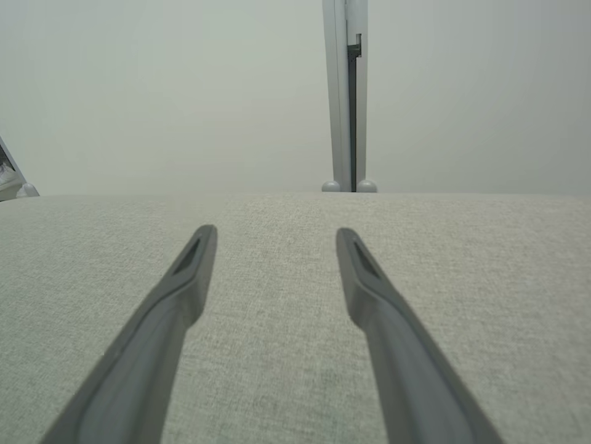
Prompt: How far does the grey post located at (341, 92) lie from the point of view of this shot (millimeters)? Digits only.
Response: 529

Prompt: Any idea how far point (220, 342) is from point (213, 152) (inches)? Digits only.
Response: 21.5

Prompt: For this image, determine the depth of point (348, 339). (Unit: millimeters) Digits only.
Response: 165

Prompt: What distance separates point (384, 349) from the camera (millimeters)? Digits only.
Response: 70

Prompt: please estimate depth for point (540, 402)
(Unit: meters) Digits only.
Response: 0.130

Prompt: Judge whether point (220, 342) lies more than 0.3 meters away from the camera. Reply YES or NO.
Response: NO.

